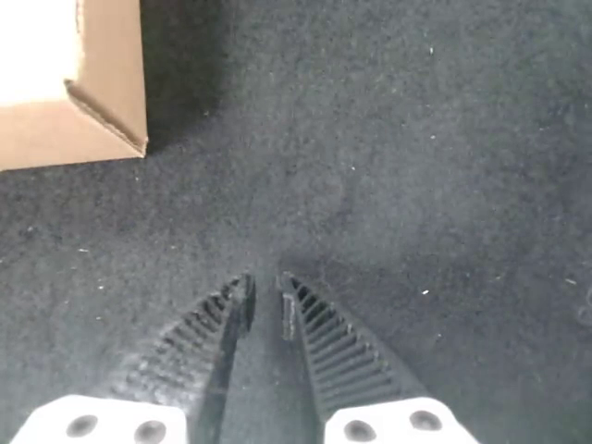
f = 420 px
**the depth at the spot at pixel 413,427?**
Approximately 3 inches

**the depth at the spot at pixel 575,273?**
Approximately 6 inches

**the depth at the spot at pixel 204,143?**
Approximately 6 inches

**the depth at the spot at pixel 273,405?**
Approximately 6 inches

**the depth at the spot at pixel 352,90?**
Approximately 6 inches

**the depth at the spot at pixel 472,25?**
Approximately 6 inches

